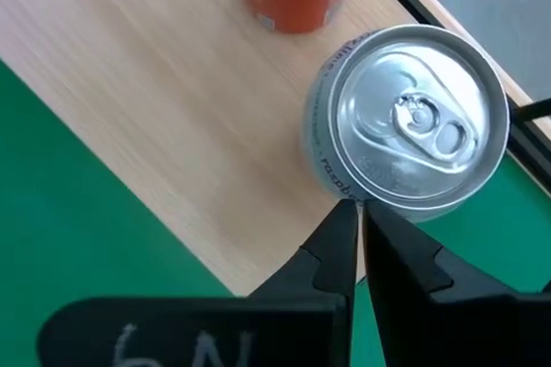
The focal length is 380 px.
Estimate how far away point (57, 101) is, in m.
0.214
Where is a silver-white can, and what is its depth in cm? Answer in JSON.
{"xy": [406, 125], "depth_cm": 12.8}
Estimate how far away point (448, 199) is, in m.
0.130
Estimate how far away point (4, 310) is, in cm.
24.3
